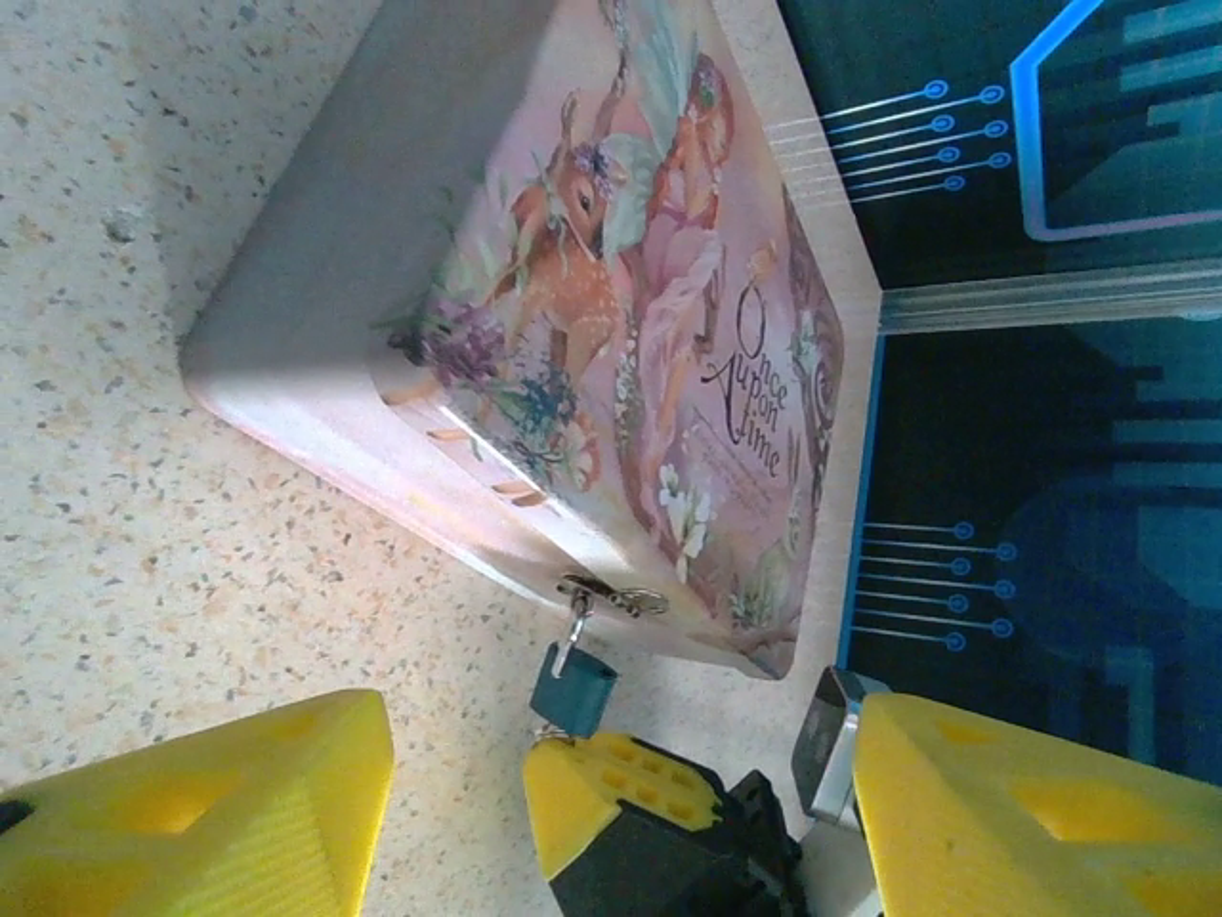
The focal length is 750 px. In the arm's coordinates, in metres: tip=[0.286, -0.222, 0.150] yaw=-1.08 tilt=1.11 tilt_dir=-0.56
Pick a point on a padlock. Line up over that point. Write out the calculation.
Padlock: pixel (571, 690)
Going straight down, the gripper lands at: (81, 608)
Offset right in the picture ≈ 0.121 m
Offset up in the picture ≈ -0.043 m
Picture right, in the arm's axes = (cos(yaw), sin(yaw)) = (cos(-1.08), sin(-1.08)) = (0.471, -0.882)
Picture up, in the arm's axes = (-sin(yaw), cos(yaw)) = (0.882, 0.471)
Move = offset right · picture right + offset up · picture up = 0.121 · (0.471, -0.882) + (-0.043) · (0.882, 0.471) = (0.019, -0.127) m
New position = tip + move = (0.286, -0.222) + (0.019, -0.127) = (0.305, -0.349) m
Distance to move = √(0.019² + (-0.127)²) = 0.128 m
Lined up to begin with (within 0.02 m)? 0.128 ≥ 0.02, so no
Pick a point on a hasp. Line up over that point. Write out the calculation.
Hasp: pixel (611, 597)
Going straight down, the gripper lands at: (81, 608)
Offset right in the picture ≈ 0.122 m
Offset up in the picture ≈ -0.011 m
Picture right, in the arm's axes = (cos(yaw), sin(yaw)) = (cos(-1.08), sin(-1.08)) = (0.471, -0.882)
Picture up, in the arm's axes = (-sin(yaw), cos(yaw)) = (0.882, 0.471)
Move = offset right · picture right + offset up · picture up = 0.122 · (0.471, -0.882) + (-0.011) · (0.882, 0.471) = (0.048, -0.113) m
New position = tip + move = (0.286, -0.222) + (0.048, -0.113) = (0.334, -0.335) m
Distance to move = √(0.048² + (-0.113)²) = 0.123 m
Lined up to begin with (within 0.02 m)? 0.123 ≥ 0.02, so no
